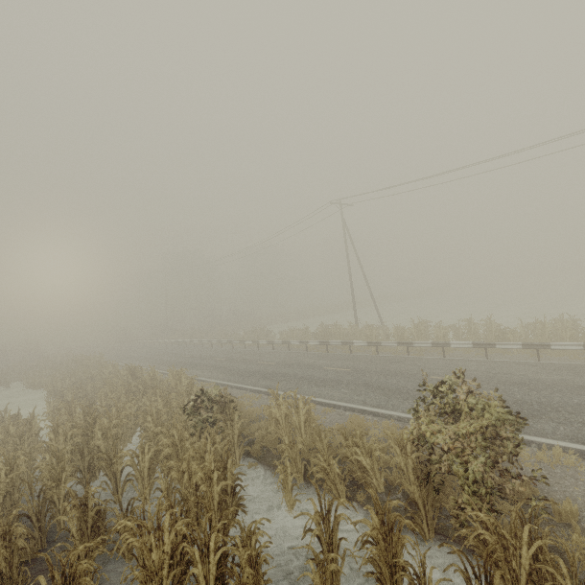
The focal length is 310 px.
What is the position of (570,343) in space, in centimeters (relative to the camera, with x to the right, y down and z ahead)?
(1147, 214, 1272)

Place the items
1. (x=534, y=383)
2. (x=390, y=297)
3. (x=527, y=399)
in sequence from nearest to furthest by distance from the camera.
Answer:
(x=527, y=399) → (x=534, y=383) → (x=390, y=297)

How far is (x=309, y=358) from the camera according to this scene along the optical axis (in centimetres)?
2038

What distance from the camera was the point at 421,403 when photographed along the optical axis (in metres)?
10.8

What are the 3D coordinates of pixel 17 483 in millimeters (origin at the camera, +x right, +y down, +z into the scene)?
(-7398, 5163, 8309)

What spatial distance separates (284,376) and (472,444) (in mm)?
11955

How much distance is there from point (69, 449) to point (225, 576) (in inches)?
256

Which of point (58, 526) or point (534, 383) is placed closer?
point (58, 526)

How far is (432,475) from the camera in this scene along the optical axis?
5678 mm

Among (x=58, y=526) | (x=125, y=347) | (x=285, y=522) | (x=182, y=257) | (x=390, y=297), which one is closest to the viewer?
(x=285, y=522)

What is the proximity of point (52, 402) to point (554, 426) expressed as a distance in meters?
22.1

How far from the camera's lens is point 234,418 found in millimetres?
9636

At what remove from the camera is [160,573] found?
14.6ft

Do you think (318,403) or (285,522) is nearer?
(285,522)

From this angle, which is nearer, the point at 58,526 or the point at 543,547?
the point at 543,547

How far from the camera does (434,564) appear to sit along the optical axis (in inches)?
215

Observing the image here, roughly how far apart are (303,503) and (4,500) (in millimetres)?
7588

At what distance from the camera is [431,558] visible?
5.58 m
